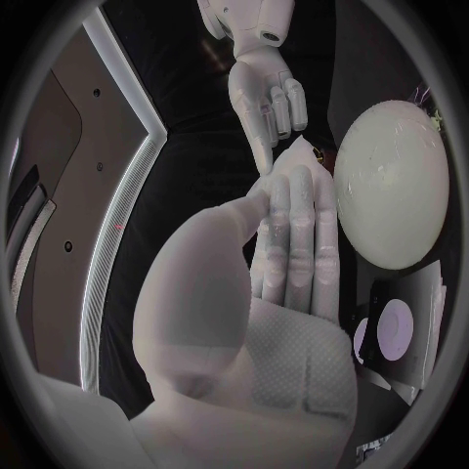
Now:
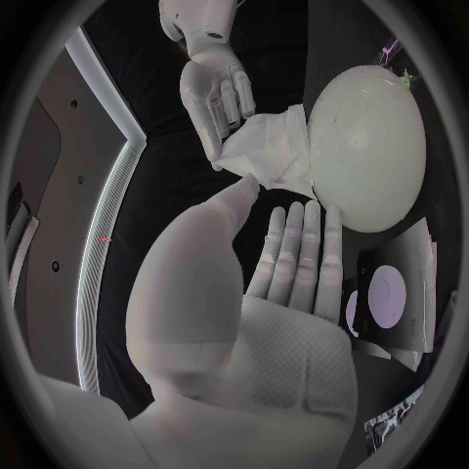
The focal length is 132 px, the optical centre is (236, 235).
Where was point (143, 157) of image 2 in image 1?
[162, 152]
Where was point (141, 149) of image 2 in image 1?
[161, 143]
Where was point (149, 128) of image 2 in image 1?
[171, 124]
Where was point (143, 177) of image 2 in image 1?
[161, 171]
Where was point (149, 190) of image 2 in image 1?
[167, 185]
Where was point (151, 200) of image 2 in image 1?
[169, 196]
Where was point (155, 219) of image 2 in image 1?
[171, 215]
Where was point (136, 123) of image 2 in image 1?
[158, 118]
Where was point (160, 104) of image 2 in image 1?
[183, 101]
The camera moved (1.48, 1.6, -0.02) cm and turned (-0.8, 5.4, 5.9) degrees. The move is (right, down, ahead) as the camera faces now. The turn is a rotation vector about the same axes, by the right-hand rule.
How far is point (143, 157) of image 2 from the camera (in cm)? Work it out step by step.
Match in image 1: (162, 152)
Lens distortion: too large to triangulate
Depth by eye ≈ 116.9 cm
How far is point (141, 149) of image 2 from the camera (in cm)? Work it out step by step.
Match in image 1: (161, 143)
Lens distortion: too large to triangulate
Depth by eye ≈ 119.6 cm
